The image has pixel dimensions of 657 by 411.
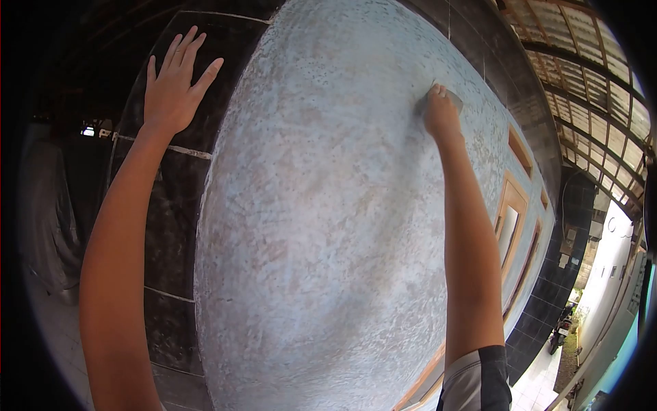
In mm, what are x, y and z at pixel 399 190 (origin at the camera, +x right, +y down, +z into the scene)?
(117, -39, 404)

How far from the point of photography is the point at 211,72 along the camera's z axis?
0.664ft

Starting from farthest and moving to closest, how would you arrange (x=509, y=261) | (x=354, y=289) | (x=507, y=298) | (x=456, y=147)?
(x=507, y=298) > (x=509, y=261) > (x=354, y=289) > (x=456, y=147)

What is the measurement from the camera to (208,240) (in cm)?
27.8

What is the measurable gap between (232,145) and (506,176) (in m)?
0.880

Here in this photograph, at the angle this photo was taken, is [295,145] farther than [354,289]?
No

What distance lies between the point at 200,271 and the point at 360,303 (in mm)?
329

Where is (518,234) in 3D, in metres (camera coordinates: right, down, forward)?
(0.939, 0.126, 0.808)

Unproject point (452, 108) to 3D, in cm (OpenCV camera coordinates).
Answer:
(21.2, -19.2, 32.3)

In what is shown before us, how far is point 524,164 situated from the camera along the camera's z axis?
0.747 meters

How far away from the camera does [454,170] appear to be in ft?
0.911

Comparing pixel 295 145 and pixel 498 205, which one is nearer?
pixel 295 145

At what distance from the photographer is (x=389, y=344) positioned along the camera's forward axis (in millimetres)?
514

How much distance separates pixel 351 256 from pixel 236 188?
238 millimetres

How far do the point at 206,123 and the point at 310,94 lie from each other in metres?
0.166

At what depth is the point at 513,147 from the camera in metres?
0.656

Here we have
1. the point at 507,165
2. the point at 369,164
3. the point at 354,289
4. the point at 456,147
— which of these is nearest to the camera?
the point at 456,147

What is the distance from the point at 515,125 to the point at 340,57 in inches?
33.58

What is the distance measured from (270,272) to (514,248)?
1160 millimetres

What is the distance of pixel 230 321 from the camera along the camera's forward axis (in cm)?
31.6

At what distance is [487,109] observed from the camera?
496 mm

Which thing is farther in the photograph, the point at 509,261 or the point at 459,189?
the point at 509,261

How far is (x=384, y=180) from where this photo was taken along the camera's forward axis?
38.4 centimetres
